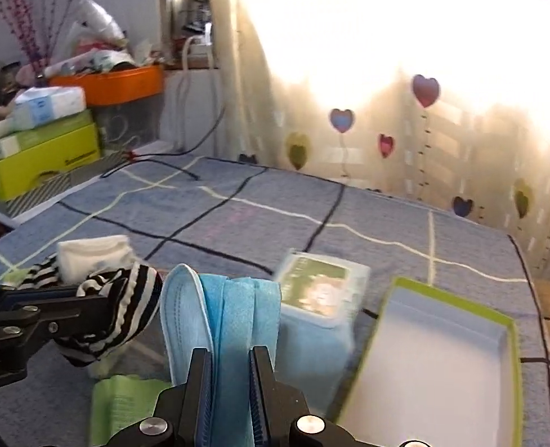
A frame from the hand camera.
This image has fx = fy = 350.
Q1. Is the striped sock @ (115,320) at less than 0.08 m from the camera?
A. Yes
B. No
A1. B

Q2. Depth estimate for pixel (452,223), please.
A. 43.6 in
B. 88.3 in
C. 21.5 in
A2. C

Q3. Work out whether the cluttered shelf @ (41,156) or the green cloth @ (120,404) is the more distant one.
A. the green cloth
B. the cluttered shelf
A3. B

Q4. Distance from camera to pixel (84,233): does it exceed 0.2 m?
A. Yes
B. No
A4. A

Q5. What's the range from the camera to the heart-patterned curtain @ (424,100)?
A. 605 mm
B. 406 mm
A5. A

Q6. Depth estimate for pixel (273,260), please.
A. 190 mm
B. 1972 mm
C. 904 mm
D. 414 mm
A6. D

